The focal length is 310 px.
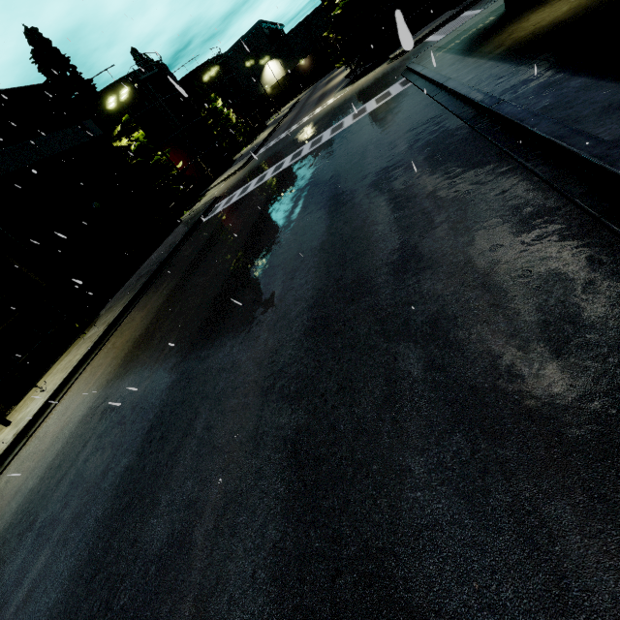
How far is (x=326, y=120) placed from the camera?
72.3ft

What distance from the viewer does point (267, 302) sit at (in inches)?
282

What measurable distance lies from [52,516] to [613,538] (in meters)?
8.25

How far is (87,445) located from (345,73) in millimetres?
52889

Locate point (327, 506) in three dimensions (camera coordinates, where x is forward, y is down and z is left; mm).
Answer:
(3186, 2016, -184)

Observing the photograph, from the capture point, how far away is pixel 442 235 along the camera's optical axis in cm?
529

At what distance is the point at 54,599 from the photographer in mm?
4383

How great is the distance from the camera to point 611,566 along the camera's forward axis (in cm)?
195

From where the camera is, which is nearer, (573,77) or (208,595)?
(208,595)

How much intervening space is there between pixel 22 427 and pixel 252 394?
9864mm

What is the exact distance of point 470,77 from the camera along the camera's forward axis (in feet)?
31.9

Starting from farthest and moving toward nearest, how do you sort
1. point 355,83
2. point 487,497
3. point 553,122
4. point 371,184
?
1. point 355,83
2. point 371,184
3. point 553,122
4. point 487,497

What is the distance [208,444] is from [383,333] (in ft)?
10.5

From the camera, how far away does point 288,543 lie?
3.14 metres

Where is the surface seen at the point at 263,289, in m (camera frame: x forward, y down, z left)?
(7.85, -0.53, 1.19)

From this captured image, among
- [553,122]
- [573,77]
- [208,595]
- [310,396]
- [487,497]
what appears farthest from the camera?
[573,77]

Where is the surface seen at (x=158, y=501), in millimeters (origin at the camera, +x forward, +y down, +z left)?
(4602, 2840, 2250)

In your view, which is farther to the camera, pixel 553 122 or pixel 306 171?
pixel 306 171

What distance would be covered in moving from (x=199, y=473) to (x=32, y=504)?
5155 millimetres

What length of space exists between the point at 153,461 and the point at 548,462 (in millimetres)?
5605

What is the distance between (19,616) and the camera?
4.52m

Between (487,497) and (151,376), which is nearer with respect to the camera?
(487,497)

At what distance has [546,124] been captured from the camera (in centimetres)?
536
